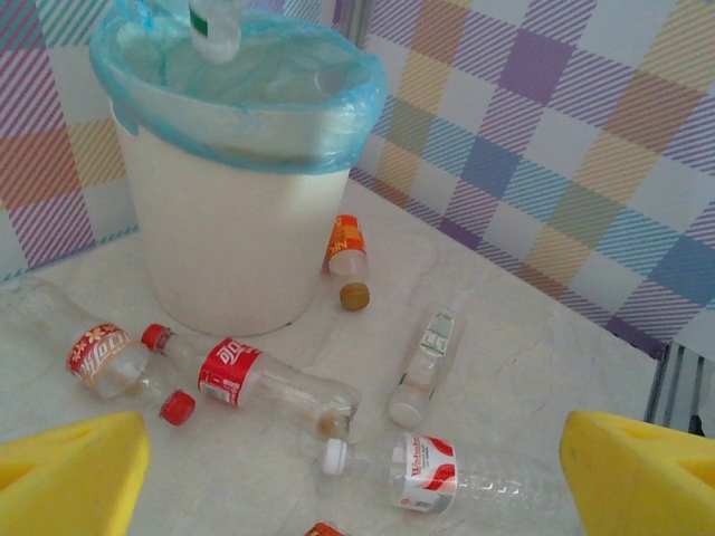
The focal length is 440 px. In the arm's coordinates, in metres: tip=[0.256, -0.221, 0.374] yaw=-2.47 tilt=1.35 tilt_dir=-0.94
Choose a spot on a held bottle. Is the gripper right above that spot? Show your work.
Held bottle: at (212, 28)
Where the gripper would land: below the image
Offset right in the image ≈ -0.130 m
Offset up in the image ≈ 0.418 m
Image right, in the arm's axes = (cos(yaw), sin(yaw)) = (cos(-2.47), sin(-2.47)) = (-0.783, -0.622)
Image up, in the arm's axes = (-sin(yaw), cos(yaw)) = (0.622, -0.783)
Move = offset right · image right + offset up · image up = -0.130 · (-0.783, -0.622) + 0.418 · (0.622, -0.783) = (0.362, -0.246) m
Goal = tip + move = (0.256, -0.221) + (0.362, -0.246) = (0.618, -0.467) m
Length of the move = √(0.362² + (-0.246)²) = 0.438 m
Lined up (within 0.02 m)? 0.438 ≥ 0.02, so no
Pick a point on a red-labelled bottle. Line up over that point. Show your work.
Red-labelled bottle: at (251, 380)
Where the gripper would land: below the image
Offset right in the image ≈ -0.046 m
Offset up in the image ≈ 0.225 m
Image right, in the arm's axes = (cos(yaw), sin(yaw)) = (cos(-2.47), sin(-2.47)) = (-0.783, -0.622)
Image up, in the arm's axes = (-sin(yaw), cos(yaw)) = (0.622, -0.783)
Move = offset right · image right + offset up · image up = -0.046 · (-0.783, -0.622) + 0.225 · (0.622, -0.783) = (0.176, -0.148) m
Goal = tip + move = (0.256, -0.221) + (0.176, -0.148) = (0.432, -0.369) m
Length of the move = √(0.176² + (-0.148)²) = 0.230 m
Lined up before the move (within 0.02 m)? 0.230 ≥ 0.02, so no
